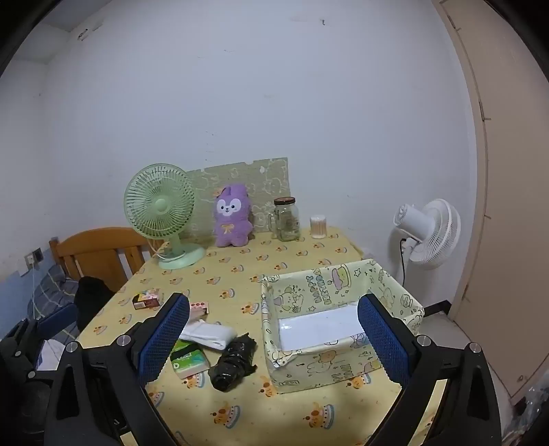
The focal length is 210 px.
Question: Pixel (209, 223) vs pixel (211, 385), which is nearer the lens?
Answer: Pixel (211, 385).

Question: Camera-to-pixel (384, 359) range?
Answer: It's 7.4 cm away.

Question: Where along the depth axis is pixel (234, 133), counting from the camera?
Answer: Pixel (234, 133) sits about 71.8 cm away.

